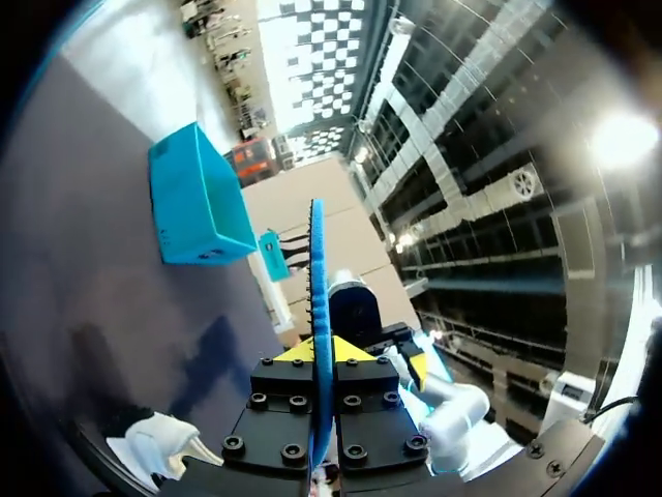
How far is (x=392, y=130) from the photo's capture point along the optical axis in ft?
18.697

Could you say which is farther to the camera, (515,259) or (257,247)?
(515,259)

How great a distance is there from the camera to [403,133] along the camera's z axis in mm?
5371

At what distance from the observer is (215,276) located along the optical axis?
0.601 meters

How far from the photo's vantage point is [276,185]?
2637mm

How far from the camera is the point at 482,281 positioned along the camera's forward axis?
14.651 ft

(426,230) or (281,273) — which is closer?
(281,273)

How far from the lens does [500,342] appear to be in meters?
4.164

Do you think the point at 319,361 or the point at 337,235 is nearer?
the point at 319,361

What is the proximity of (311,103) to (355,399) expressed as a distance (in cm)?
766.9

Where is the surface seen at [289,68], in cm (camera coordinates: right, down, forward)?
(-111.3, -515.0, 439.6)

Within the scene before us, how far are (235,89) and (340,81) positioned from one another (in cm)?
328.0

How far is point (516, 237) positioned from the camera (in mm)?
3363

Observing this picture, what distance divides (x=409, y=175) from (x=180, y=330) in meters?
6.603

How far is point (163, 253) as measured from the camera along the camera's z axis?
1.152 feet

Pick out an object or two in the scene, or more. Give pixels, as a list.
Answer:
- insole (318,341)

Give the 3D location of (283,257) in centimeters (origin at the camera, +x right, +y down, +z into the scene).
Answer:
(-37.3, 2.8, 178.2)

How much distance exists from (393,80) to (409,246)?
535.8 cm
